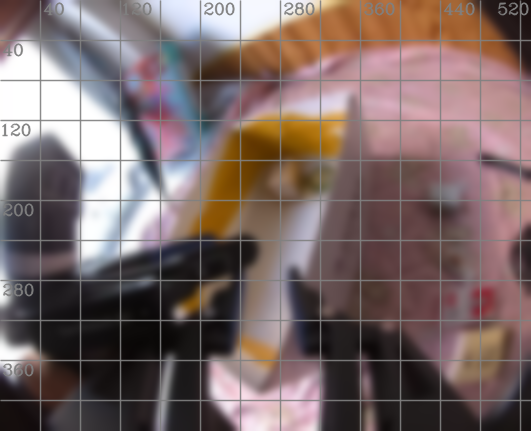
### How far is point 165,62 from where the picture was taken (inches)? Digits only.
21.5

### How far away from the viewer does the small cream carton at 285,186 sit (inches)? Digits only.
11.8

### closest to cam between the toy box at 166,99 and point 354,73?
point 354,73

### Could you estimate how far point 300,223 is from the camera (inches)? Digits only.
11.8

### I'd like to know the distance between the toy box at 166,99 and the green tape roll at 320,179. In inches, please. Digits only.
28.1

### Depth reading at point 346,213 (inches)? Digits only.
6.5

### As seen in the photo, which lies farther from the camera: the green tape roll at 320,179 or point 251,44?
point 251,44

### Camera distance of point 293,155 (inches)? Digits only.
13.8

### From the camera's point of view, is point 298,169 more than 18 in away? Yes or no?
no

